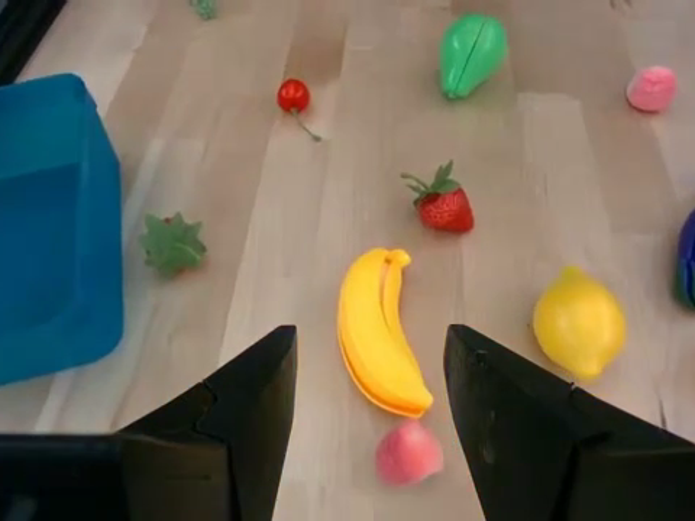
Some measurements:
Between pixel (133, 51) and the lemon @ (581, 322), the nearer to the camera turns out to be the lemon @ (581, 322).
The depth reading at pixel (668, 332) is 266 millimeters.
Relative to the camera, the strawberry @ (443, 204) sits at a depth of 289 millimeters.
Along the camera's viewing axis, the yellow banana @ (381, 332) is 239 millimeters out.
